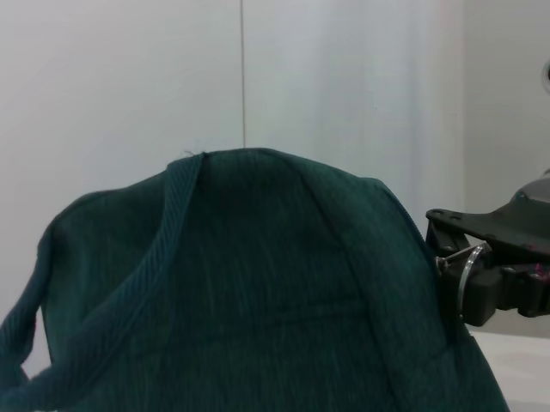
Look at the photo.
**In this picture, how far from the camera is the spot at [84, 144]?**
~18.5 inches

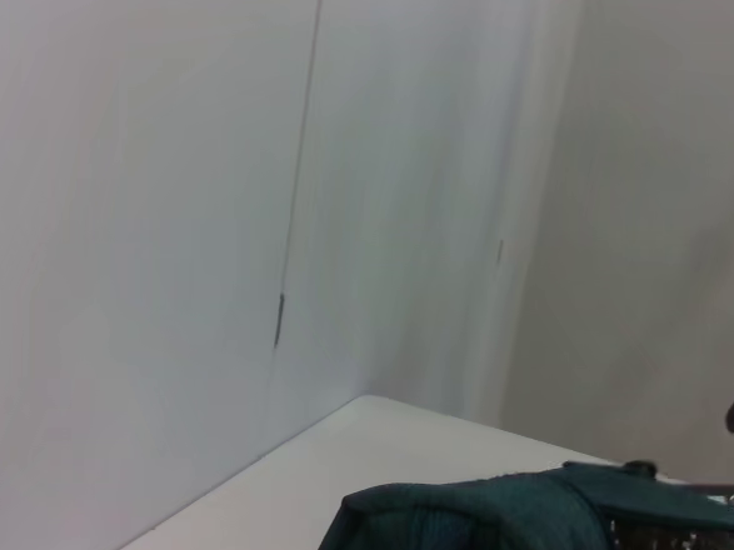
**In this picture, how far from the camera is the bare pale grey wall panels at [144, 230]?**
~16.5 inches

